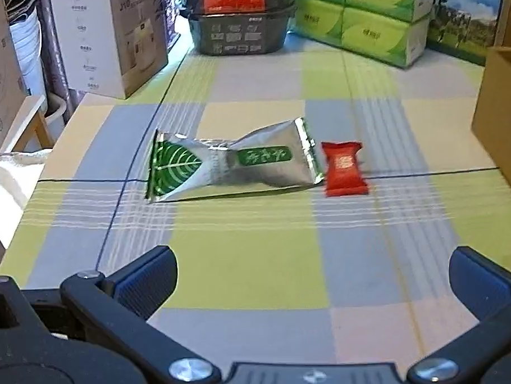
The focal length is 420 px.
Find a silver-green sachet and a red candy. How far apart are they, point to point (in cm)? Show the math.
Silver-green sachet: at (233, 165), depth ≈ 44.0 cm
Red candy: at (345, 167), depth ≈ 46.6 cm
Offset across the image ≈ 12.1 cm
Depth offset = 46.6 - 44.0 = 2.6 cm
Total distance = √(offset across the image² + depth offset²) = √(12.1² + 2.6²) = 12.4 cm
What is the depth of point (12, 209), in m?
0.753
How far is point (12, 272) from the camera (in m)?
0.330
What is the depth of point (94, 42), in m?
0.544
